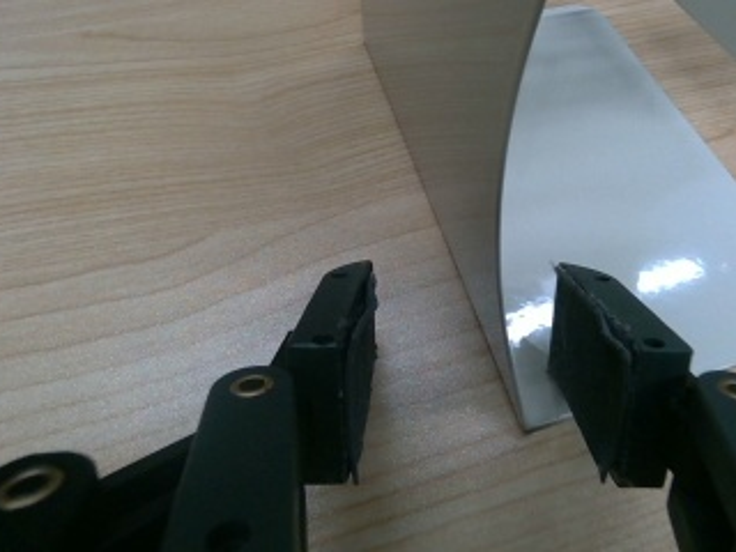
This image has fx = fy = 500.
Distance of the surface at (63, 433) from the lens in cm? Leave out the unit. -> 10.6
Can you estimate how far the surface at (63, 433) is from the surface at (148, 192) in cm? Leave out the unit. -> 6.3
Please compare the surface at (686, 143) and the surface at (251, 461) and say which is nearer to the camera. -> surface at (251, 461)
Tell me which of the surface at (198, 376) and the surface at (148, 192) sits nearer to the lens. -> surface at (198, 376)
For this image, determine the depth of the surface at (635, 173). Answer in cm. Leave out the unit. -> 13.5
